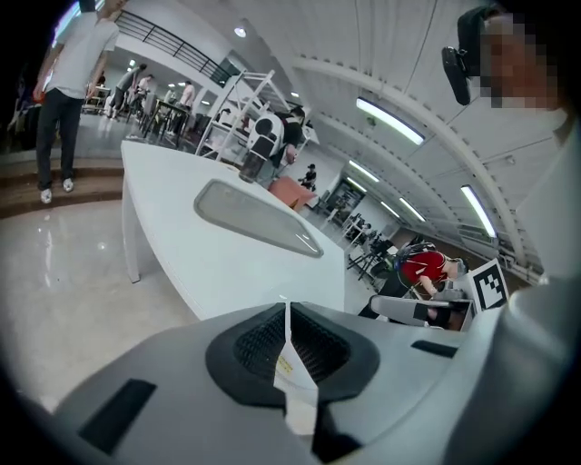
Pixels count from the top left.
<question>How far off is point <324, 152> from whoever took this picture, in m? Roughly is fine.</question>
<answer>Approximately 4.17 m.</answer>
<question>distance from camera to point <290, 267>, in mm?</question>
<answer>Close to 269 mm.</answer>
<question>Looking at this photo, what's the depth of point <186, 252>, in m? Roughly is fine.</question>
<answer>Point <186, 252> sits about 0.15 m away.</answer>
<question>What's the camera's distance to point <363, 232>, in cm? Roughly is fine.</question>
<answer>About 437 cm.</answer>
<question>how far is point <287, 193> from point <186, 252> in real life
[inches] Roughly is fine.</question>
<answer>Just about 66 in.</answer>
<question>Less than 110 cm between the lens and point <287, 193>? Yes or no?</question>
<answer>no</answer>
